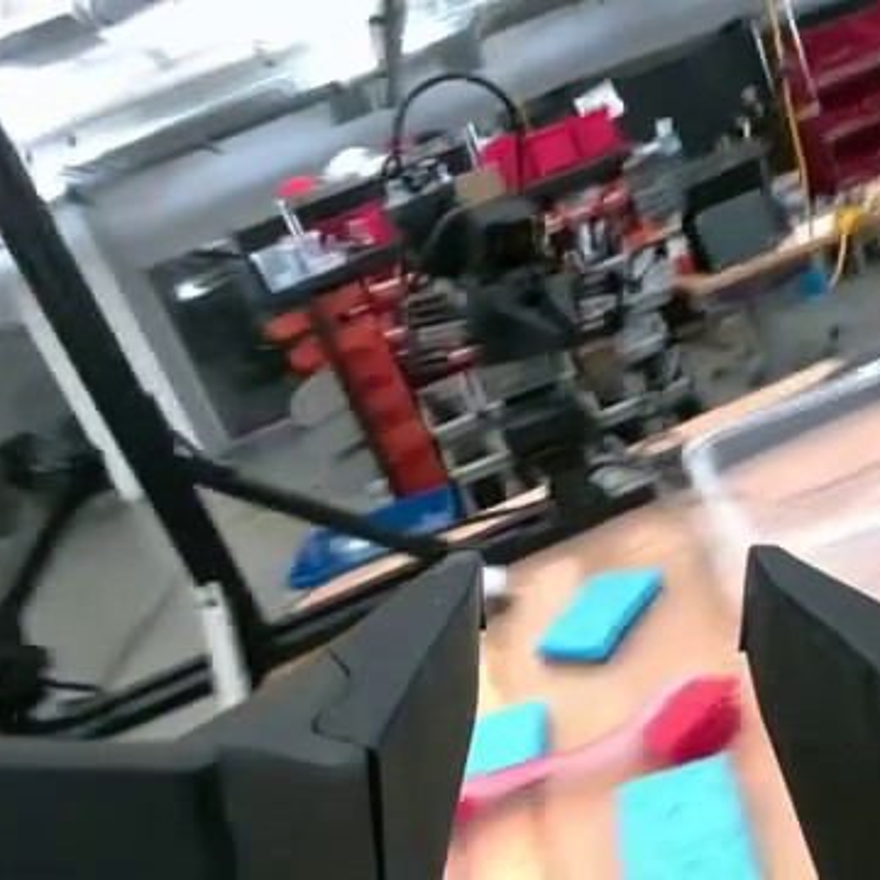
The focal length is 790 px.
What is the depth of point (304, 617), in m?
0.85
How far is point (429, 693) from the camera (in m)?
0.07
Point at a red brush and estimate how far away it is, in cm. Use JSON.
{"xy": [680, 732], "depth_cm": 44.3}
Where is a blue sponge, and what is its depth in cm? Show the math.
Location: (685, 842)
Edges: (619, 846), (745, 815)
Apparent span = √((745 - 619)² + (846 - 815)²) = 130 px
Actual span ≈ 6.5 cm
Depth = focal length · actual span / apparent span = 790 · 6.5 / 130 = 39.5 cm
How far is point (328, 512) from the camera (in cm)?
78.5
